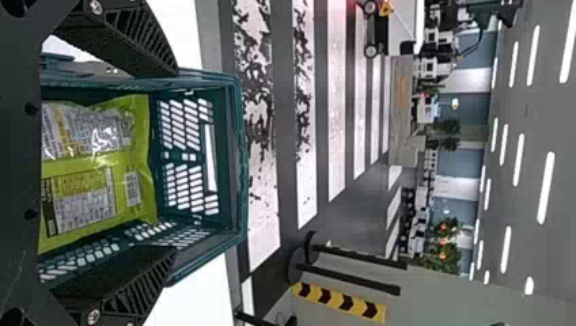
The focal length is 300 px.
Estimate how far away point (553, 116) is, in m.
4.967
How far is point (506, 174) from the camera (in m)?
8.062
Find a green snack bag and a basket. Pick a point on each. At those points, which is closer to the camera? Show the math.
Green snack bag: pixel (98, 194), depth ≈ 31.0 cm
Basket: pixel (199, 152), depth ≈ 38.7 cm
Depths: 31.0 < 38.7
Closer to the camera: green snack bag
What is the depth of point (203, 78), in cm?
28.8
